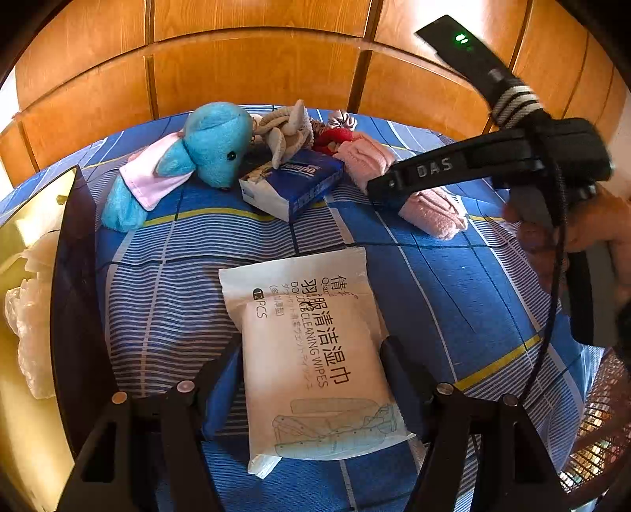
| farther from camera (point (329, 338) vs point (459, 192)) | point (459, 192) |
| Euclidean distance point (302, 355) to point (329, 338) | 1.5cm |
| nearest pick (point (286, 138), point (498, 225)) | point (286, 138) |
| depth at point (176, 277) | 13.3cm |
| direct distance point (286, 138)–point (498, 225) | 26.9cm |
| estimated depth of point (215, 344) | 11.5cm |
